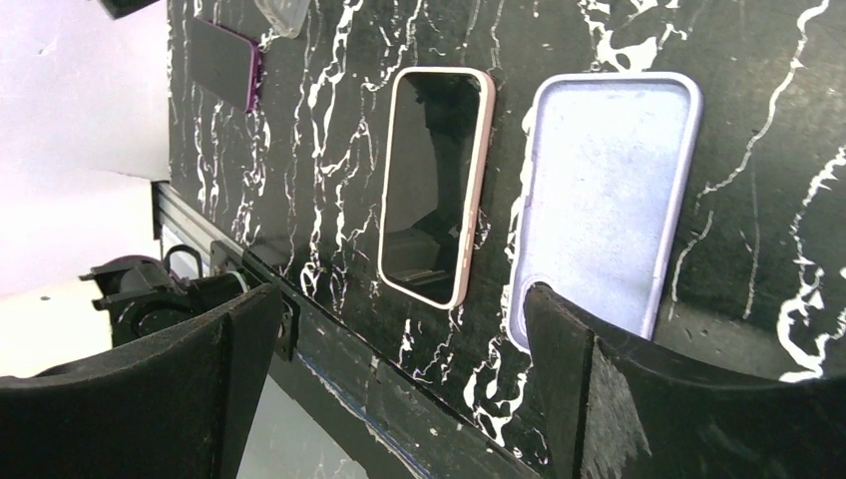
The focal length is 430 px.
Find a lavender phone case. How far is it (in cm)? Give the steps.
Location: (612, 137)
Edges: (524, 201), (675, 222)
Size in pixels = √((675 - 524)² + (222 - 201)²) = 152 px
True size ≈ 7.6 cm
Depth = focal length · true size / size in pixels = 430 · 7.6 / 152 = 21.5 cm
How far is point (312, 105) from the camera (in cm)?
37.4
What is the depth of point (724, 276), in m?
0.188
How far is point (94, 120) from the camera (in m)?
0.584
